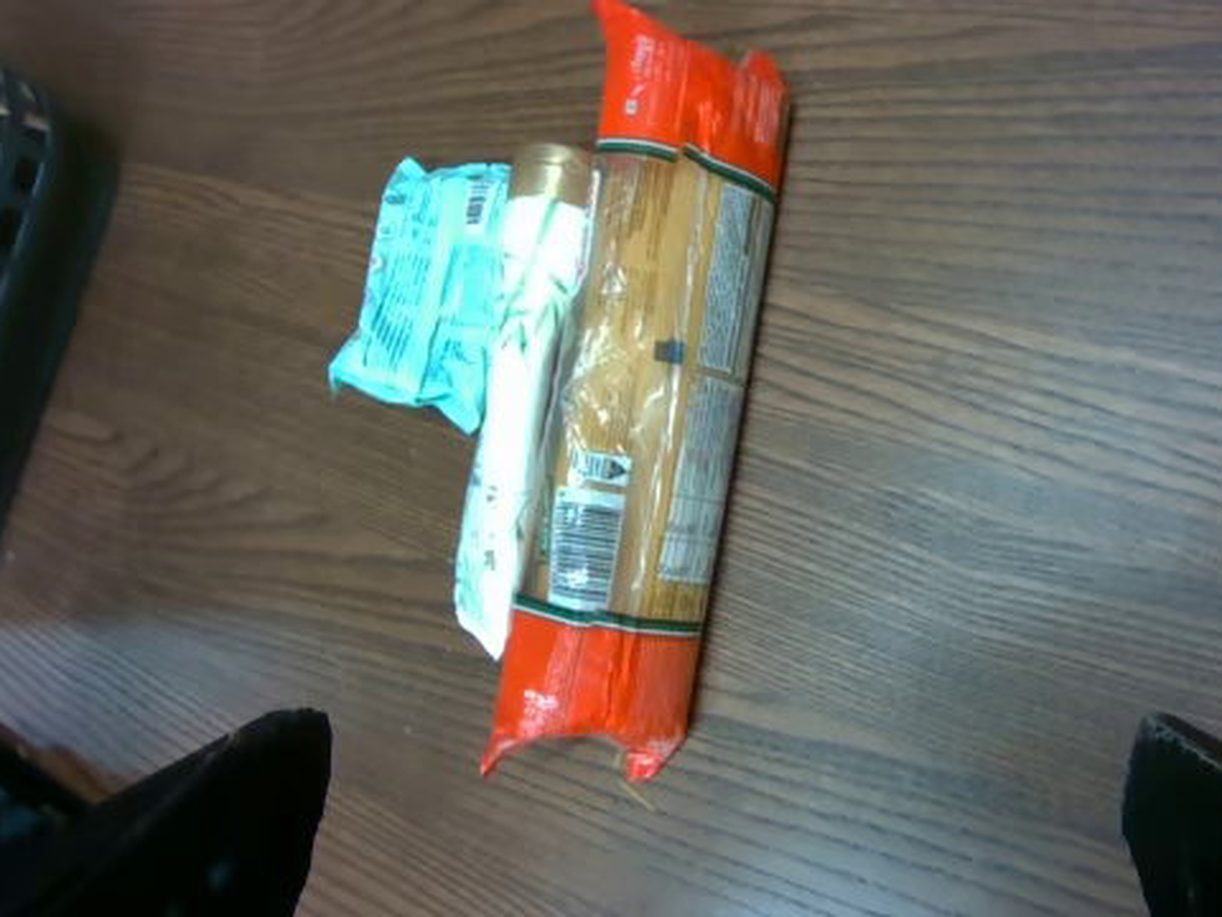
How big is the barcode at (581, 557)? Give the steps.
Real span: about 4.3 cm
Opposite edges: (574, 608), (591, 492)
Apparent span = sqrt((591 - 574)^2 + (608 - 492)^2) = 117 px
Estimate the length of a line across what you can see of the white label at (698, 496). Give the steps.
Real span: about 8.2 cm
Opposite edges: (682, 582), (721, 380)
Apparent span = sqrt((721 - 682)^2 + (582 - 380)^2) = 206 px
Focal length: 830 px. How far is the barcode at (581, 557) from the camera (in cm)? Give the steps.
Distance = focal length * real span / apparent span = 830 * 4.3 / 117 = 30.5 cm
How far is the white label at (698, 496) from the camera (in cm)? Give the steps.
Distance = focal length * real span / apparent span = 830 * 8.2 / 206 = 33.0 cm
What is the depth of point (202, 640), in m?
0.453
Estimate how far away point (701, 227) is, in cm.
32.5
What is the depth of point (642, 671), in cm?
31.2
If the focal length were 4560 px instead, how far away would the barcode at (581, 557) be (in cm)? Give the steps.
Distance = focal length * real span / apparent span = 4560 * 4.3 / 117 = 167.6 cm
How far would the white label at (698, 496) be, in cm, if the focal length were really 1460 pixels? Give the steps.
Distance = focal length * real span / apparent span = 1460 * 8.2 / 206 = 58.1 cm
